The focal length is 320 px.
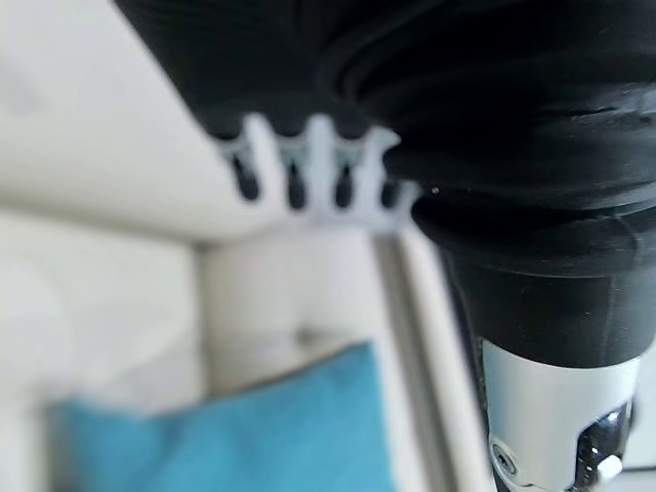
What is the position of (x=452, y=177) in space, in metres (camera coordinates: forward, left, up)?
(0.077, -0.028, 0.021)

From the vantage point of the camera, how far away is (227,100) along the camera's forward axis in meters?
0.101

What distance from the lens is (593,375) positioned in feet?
0.312

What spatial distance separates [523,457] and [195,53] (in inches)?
6.62

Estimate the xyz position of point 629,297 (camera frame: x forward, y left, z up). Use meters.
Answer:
(0.083, -0.076, -0.009)

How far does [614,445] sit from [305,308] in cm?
57.4

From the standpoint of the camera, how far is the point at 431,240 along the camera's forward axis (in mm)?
95

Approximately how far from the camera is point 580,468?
12.0 cm

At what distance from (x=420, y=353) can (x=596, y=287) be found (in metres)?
0.680

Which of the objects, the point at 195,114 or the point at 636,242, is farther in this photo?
the point at 195,114

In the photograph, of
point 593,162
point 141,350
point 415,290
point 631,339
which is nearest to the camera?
point 593,162

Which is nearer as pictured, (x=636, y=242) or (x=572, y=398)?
(x=636, y=242)

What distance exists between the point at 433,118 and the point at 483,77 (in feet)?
0.045

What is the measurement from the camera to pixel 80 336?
1.520 ft

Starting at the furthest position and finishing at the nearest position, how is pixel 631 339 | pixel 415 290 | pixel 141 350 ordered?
1. pixel 415 290
2. pixel 141 350
3. pixel 631 339

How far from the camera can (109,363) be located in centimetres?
48.5

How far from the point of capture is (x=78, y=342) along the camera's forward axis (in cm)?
45.8

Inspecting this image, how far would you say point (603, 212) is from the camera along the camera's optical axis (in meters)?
0.075

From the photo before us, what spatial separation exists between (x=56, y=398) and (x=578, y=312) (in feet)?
1.831

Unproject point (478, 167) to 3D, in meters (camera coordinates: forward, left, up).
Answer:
(0.072, -0.032, 0.022)

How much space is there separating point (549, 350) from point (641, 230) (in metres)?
0.040

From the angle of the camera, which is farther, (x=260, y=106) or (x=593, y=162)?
(x=260, y=106)

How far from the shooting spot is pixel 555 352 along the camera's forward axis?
0.310 feet
